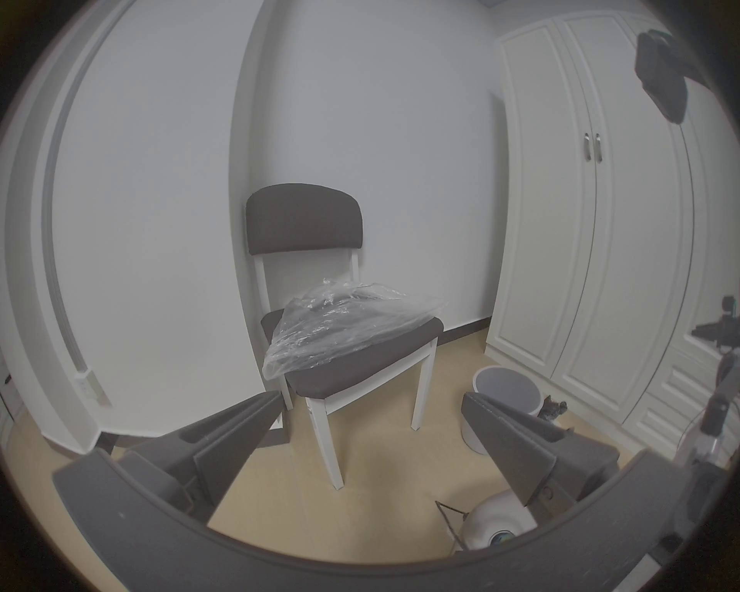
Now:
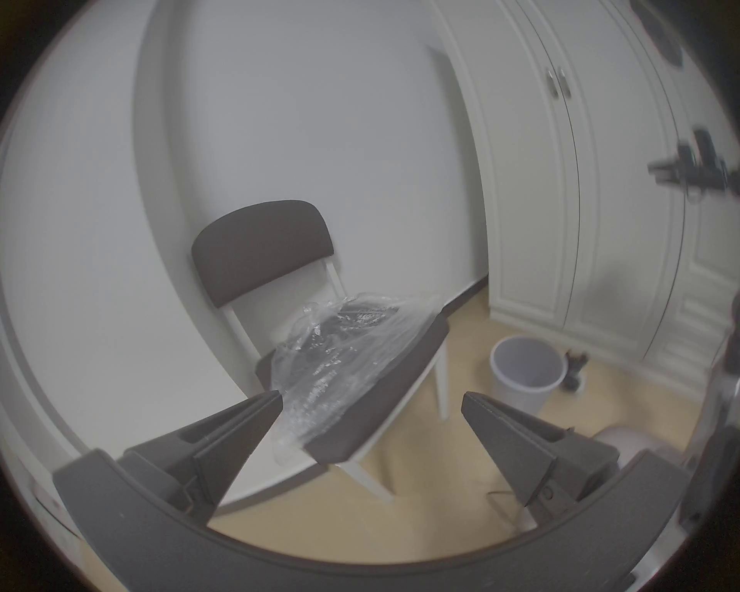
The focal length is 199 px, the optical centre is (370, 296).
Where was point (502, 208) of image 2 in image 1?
[519, 252]
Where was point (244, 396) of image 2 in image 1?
[247, 332]
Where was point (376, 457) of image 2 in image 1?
[339, 439]
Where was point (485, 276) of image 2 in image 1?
[489, 316]
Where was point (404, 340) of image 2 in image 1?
[402, 321]
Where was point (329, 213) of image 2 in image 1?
[367, 213]
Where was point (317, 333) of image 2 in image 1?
[329, 300]
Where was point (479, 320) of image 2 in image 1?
[473, 353]
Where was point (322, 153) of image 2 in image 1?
[377, 162]
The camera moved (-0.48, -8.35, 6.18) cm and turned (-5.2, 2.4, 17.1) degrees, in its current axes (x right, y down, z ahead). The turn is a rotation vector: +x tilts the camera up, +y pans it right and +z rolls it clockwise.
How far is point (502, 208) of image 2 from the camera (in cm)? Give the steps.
Match in image 1: (519, 252)
Lens distortion: too large to triangulate
Depth by eye ≈ 69.6 cm
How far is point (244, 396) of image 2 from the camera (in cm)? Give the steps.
Match in image 1: (247, 332)
Lens distortion: too large to triangulate
Depth by eye ≈ 36.1 cm
